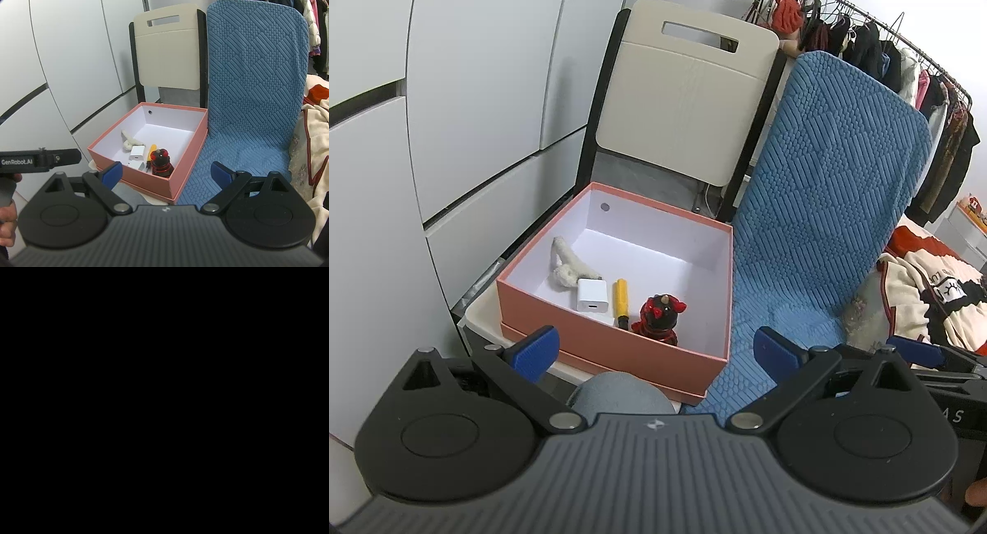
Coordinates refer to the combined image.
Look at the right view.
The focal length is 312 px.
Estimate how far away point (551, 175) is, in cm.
79.5
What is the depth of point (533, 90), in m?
0.537
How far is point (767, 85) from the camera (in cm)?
49.1
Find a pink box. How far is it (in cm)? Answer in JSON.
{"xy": [613, 341], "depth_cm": 37.7}
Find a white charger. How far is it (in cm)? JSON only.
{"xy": [592, 295], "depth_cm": 50.6}
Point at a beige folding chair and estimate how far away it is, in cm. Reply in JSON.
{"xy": [683, 90], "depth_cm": 53.9}
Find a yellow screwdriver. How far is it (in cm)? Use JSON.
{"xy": [621, 302], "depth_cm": 53.3}
